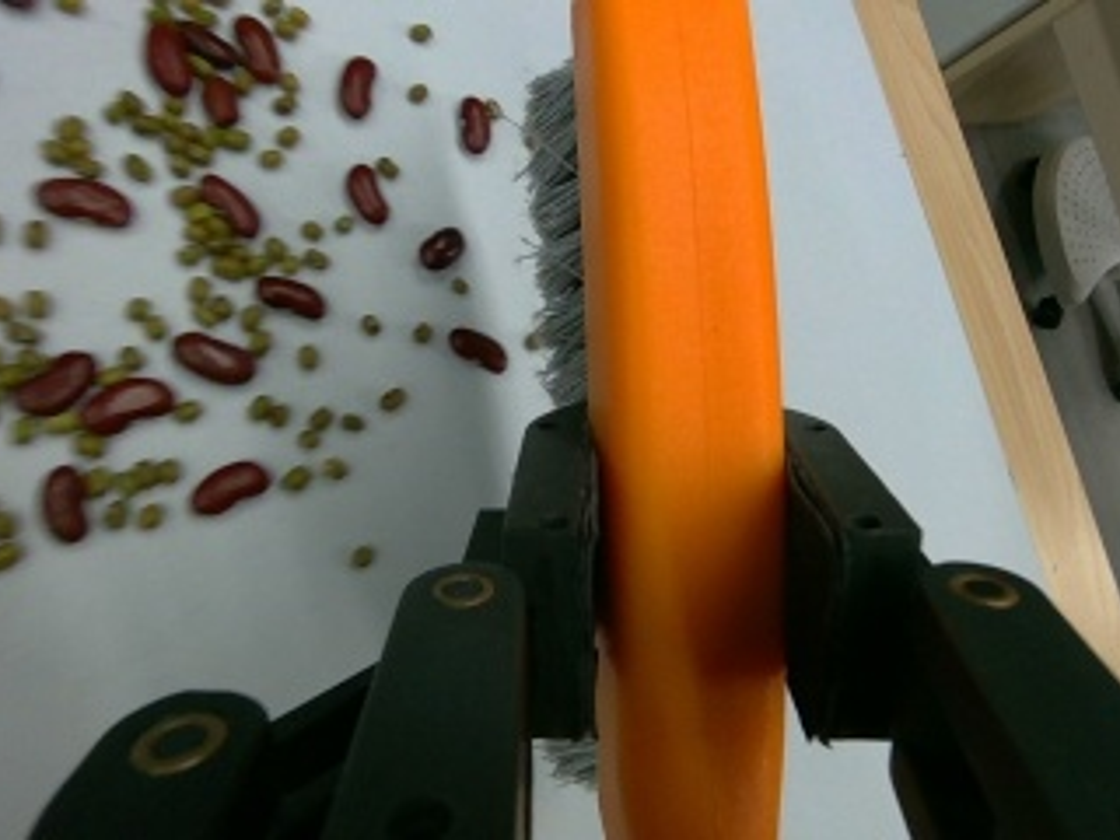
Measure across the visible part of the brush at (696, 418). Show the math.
Actual size ~ 2.2 cm
Opposite edges: (590, 422), (782, 415)
Size in the image = sqrt((782 - 590)**2 + (422 - 415)**2) = 192 px
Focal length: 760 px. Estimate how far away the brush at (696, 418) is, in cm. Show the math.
Depth = focal length * actual size / size in the image = 760 * 2.2 / 192 = 8.7 cm
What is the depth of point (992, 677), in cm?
5.8
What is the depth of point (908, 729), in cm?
7.3
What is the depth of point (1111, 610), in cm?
37.4
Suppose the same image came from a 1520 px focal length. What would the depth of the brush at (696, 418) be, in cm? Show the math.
Depth = focal length * actual size / size in the image = 1520 * 2.2 / 192 = 17.4 cm
